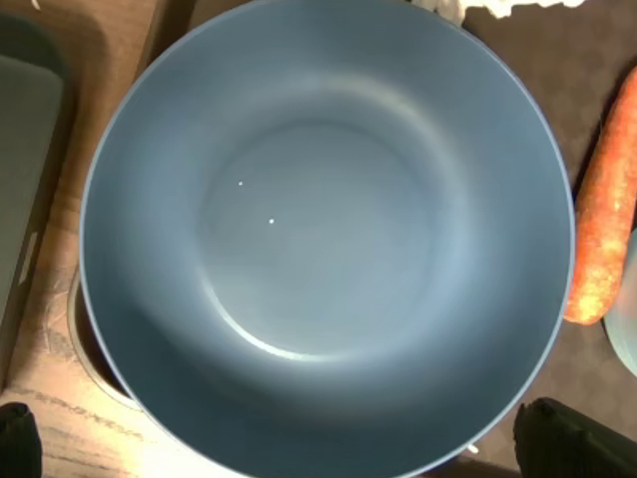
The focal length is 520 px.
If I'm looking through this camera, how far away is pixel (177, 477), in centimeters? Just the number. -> 24.9
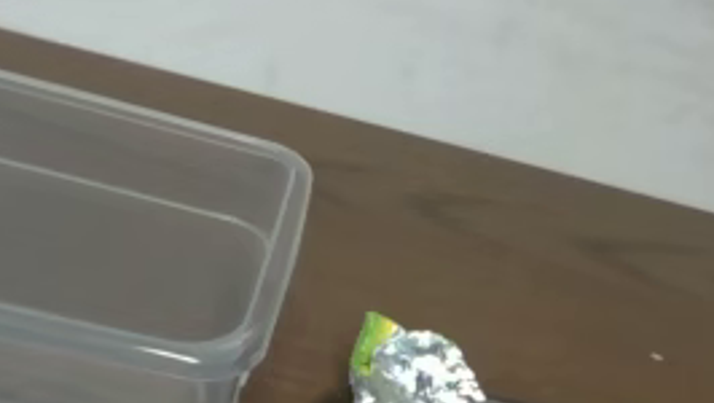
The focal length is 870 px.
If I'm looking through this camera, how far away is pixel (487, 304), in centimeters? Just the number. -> 45.1
